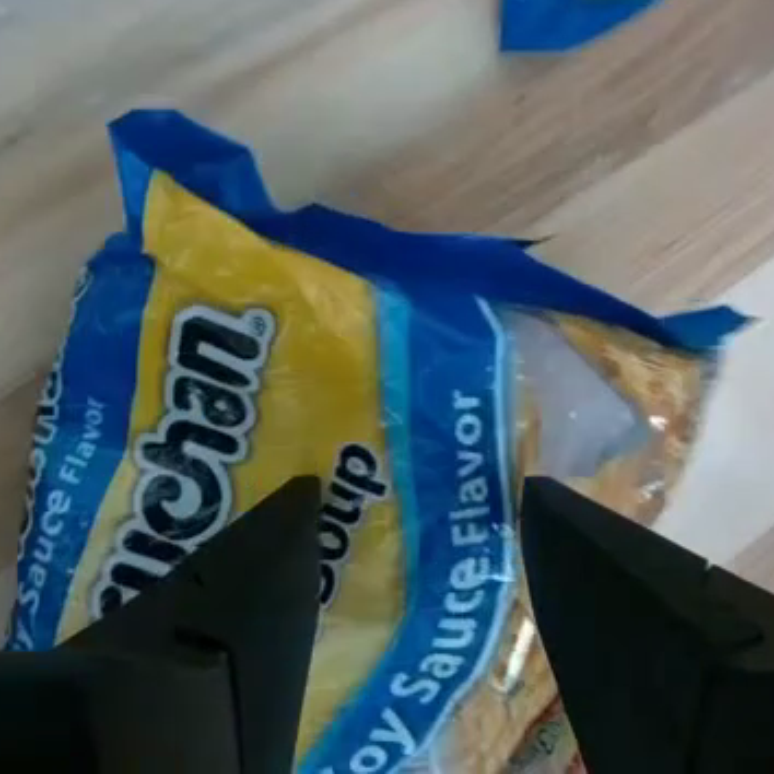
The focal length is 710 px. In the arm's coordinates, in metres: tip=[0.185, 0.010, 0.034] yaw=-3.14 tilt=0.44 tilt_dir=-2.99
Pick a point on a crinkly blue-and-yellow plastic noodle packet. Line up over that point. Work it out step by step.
Crinkly blue-and-yellow plastic noodle packet: pixel (350, 490)
Where the gripper would land: (416, 505)
Offset right in the picture ≈ -0.010 m
Offset up in the picture ≈ 0.003 m
Picture right, in the arm's axes = (cos(yaw), sin(yaw)) = (cos(-3.14), sin(-3.14)) = (-1.000, -0.002)
Picture up, in the arm's axes = (-sin(yaw), cos(yaw)) = (0.002, -1.000)
Move = offset right × picture right + offset up × picture up = -0.010 × (-1.000, -0.002) + 0.003 × (0.002, -1.000) = (0.010, -0.003) m
Target = tip + move = (0.185, 0.010) + (0.010, -0.003) = (0.195, 0.007) m
Distance to move = √(0.010² + (-0.003)²) = 0.010 m
Lined up before moving (within 0.02 m)? 0.010 < 0.02, so yes
